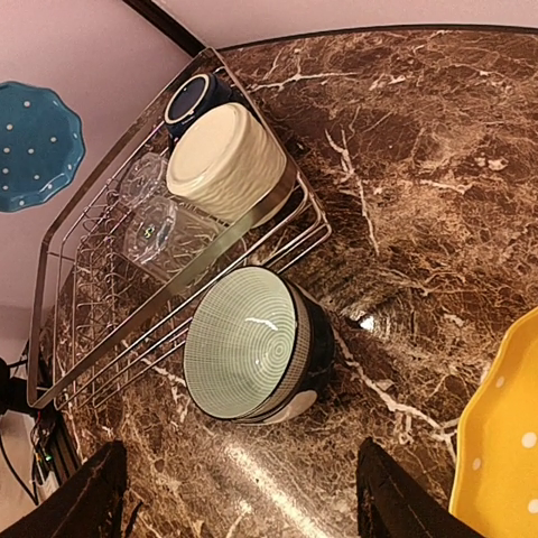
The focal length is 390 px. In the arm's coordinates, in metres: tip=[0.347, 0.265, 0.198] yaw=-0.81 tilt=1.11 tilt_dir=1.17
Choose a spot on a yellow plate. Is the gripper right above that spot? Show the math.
Yellow plate: pixel (534, 430)
Going straight down, the gripper lands at: (419, 454)
Offset right in the image ≈ 0.077 m
Offset up in the image ≈ 0.000 m
Image right, in the arm's axes = (cos(yaw), sin(yaw)) = (cos(-0.81), sin(-0.81)) = (0.689, -0.724)
Image up, in the arm's axes = (-sin(yaw), cos(yaw)) = (0.724, 0.689)
Move = offset right · image right + offset up · image up = 0.077 · (0.689, -0.724) + 0.000 · (0.724, 0.689) = (0.053, -0.056) m
Target = tip + move = (0.347, 0.265) + (0.053, -0.056) = (0.400, 0.209) m
Distance to move = √(0.053² + (-0.056)²) = 0.077 m
Lined up (within 0.02 m)? 0.077 ≥ 0.02, so no
